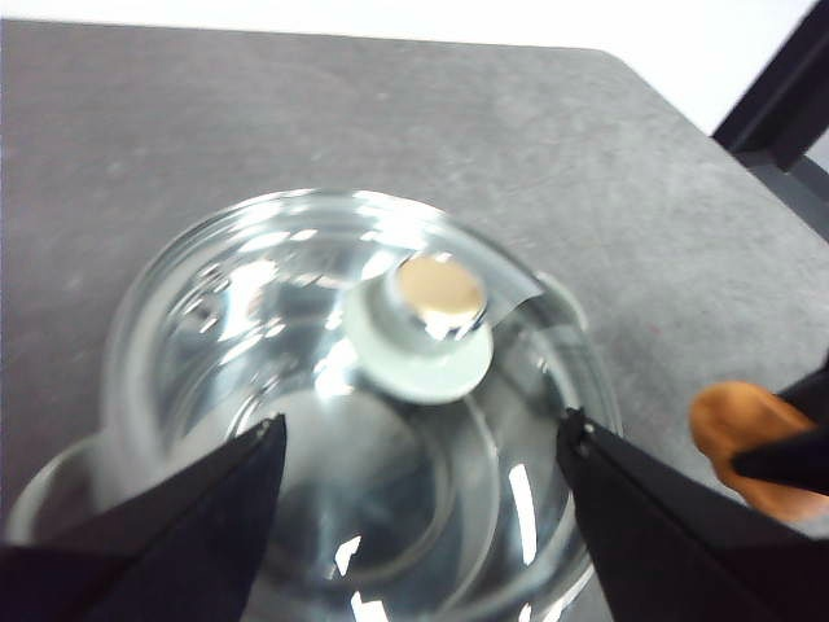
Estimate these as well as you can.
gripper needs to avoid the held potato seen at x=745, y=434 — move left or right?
Left
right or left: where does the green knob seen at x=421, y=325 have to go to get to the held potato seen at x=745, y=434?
Right
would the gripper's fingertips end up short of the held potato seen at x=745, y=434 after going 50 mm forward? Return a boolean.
True
